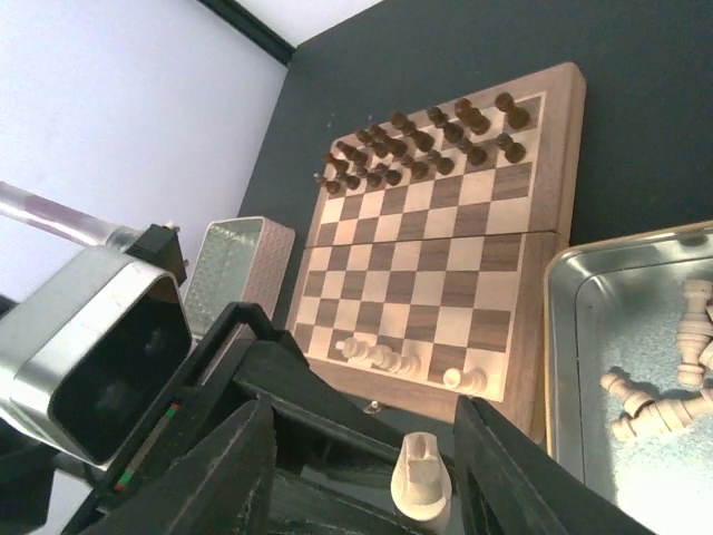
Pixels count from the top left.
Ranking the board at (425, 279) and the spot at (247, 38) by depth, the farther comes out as the spot at (247, 38).
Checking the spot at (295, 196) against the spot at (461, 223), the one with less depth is the spot at (461, 223).
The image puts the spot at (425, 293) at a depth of 36.6 cm.
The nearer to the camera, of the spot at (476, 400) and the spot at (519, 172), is the spot at (476, 400).
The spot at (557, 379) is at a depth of 25.4 cm.
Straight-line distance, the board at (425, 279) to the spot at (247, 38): 65.2 cm.
